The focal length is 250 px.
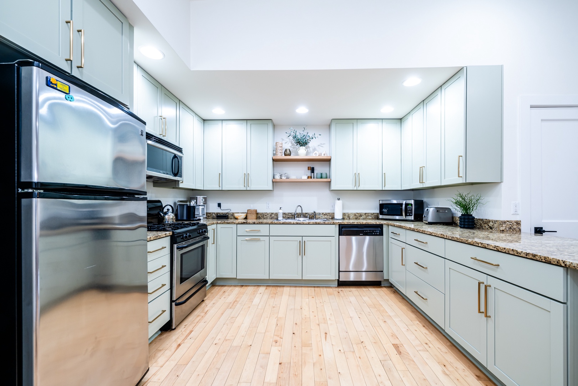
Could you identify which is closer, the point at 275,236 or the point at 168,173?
the point at 168,173

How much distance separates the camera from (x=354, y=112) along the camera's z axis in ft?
11.5

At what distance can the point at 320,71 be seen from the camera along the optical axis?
233 cm

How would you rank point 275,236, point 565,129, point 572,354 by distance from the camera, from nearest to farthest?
point 572,354 → point 565,129 → point 275,236

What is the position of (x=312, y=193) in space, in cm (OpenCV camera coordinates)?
(39, 0, 409)

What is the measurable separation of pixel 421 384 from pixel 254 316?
153 centimetres

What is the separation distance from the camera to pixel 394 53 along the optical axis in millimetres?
2264

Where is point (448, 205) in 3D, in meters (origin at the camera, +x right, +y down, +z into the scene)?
(1.93, 0.15, 3.03)

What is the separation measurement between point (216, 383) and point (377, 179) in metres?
3.14

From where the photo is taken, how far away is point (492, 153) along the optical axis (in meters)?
2.23

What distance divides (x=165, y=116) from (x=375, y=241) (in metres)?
3.02

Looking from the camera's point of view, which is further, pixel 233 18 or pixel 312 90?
pixel 312 90

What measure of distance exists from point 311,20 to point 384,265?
301cm

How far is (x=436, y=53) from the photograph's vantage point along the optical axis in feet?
7.40

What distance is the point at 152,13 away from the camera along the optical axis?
175 cm

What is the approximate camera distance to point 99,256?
3.88ft

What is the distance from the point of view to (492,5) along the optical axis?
7.39ft

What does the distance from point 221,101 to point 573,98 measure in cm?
348

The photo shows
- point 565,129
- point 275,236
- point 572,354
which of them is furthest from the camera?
point 275,236

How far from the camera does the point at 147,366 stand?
1.61 metres

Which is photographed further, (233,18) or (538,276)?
(233,18)

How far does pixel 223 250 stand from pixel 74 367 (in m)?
2.40

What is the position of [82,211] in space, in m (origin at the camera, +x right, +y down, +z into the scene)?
(-0.90, 0.08, 1.09)
